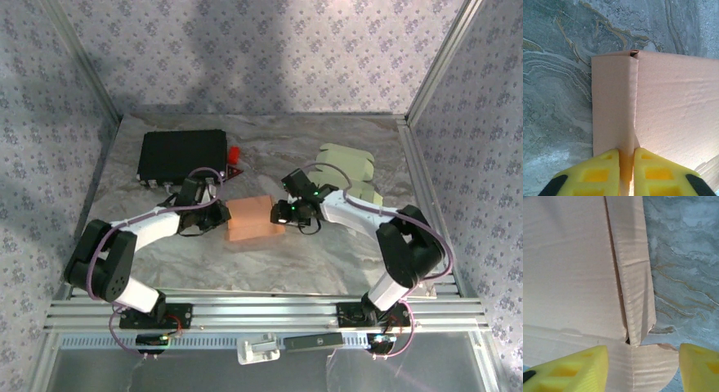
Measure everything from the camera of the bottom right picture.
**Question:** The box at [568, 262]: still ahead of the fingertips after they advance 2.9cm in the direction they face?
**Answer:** yes

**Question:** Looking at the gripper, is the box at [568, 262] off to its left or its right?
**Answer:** left

